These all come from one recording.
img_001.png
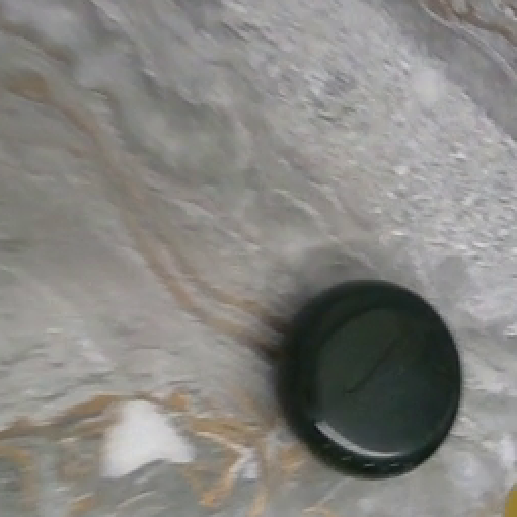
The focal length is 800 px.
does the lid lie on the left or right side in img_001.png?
right
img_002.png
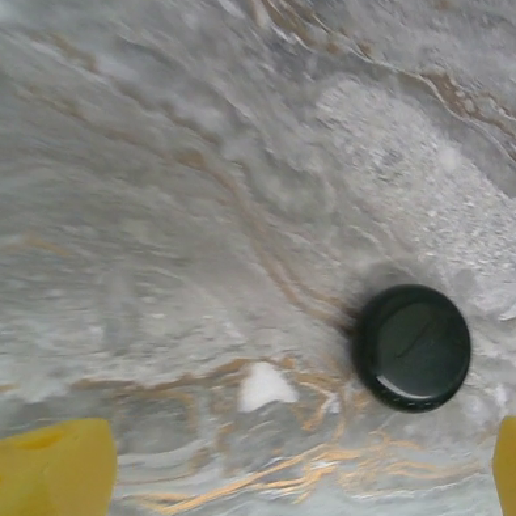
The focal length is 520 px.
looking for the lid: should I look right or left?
right
